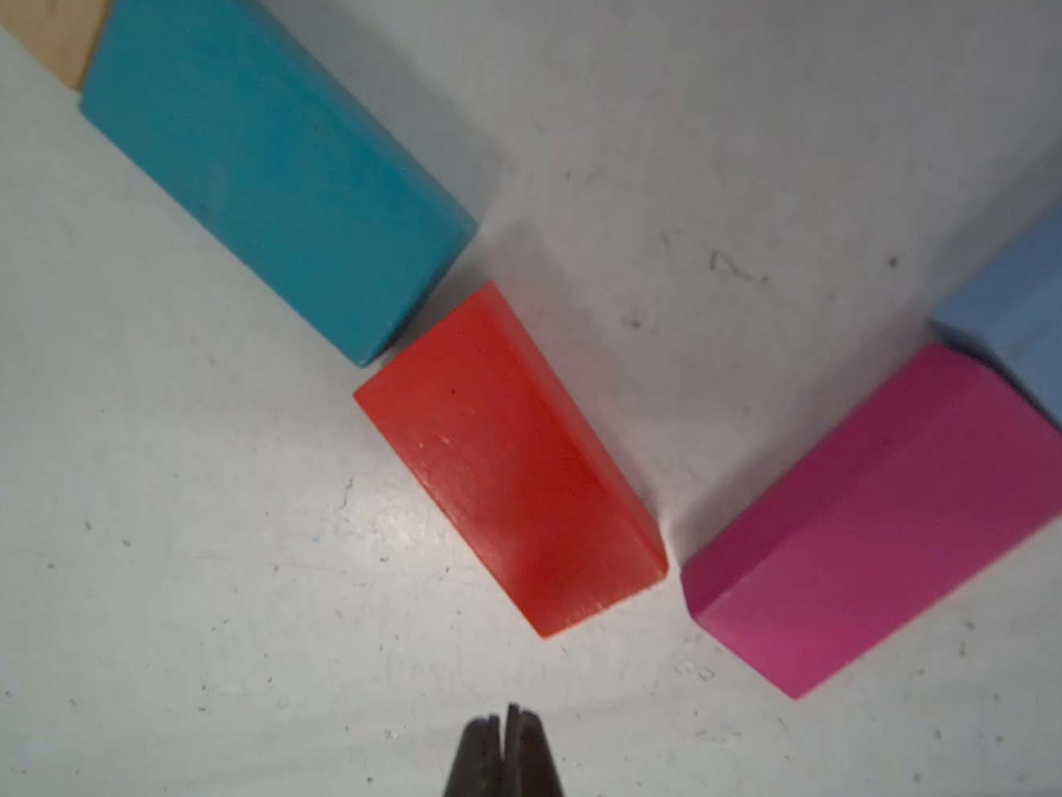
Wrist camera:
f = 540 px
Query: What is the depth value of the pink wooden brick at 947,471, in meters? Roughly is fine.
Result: about 0.08 m
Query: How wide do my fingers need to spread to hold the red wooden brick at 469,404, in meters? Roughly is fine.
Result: about 0.03 m
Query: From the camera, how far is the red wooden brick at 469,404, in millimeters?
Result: about 92 mm
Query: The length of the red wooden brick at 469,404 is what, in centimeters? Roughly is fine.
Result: about 6 cm
